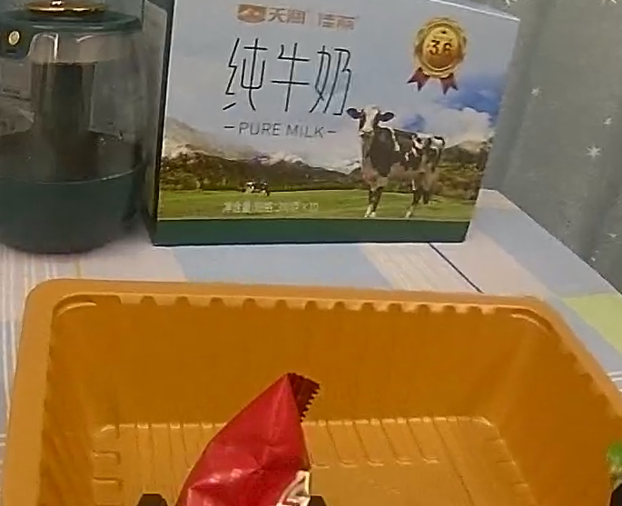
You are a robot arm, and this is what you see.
From the camera's point of view, which is nearer: the cardboard milk carton seen at x=326, y=108 or the red snack packet seen at x=253, y=499?
red snack packet
Camera distance of the dark green translucent humidifier seen at x=58, y=135 in metres? Just the number.
0.410
Straight-line distance, the orange tray seen at x=435, y=353 to the surface at x=133, y=175 in metres? Just the number.
0.242
